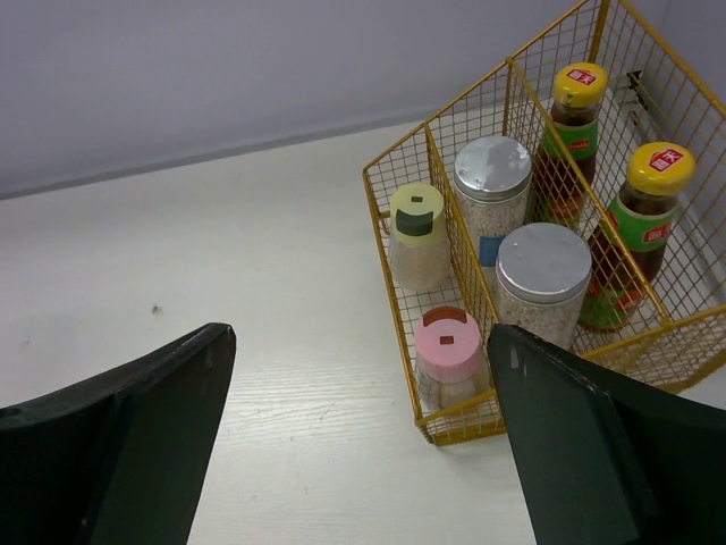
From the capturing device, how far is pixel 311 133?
0.699m

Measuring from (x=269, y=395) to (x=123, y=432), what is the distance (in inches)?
16.10

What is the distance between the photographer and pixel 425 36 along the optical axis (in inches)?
22.51

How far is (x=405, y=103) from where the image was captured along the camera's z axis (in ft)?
2.160

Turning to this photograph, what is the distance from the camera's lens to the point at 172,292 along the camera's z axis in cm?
58.0

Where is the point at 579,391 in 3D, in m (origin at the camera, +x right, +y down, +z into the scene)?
(0.043, 0.024, 0.087)

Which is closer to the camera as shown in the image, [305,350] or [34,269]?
[305,350]

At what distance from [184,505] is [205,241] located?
0.539m

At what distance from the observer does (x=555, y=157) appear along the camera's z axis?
0.345 m

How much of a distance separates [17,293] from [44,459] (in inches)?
29.11

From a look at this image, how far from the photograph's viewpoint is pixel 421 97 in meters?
0.649

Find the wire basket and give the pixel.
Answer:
(465,119)

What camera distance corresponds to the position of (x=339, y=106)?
661 millimetres

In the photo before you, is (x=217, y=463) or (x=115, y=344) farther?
(x=115, y=344)

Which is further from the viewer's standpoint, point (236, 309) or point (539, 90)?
point (539, 90)

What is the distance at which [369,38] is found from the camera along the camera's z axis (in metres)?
0.572

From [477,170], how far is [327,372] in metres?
0.261

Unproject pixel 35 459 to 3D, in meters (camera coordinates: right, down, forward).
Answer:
(-0.045, 0.026, 0.062)
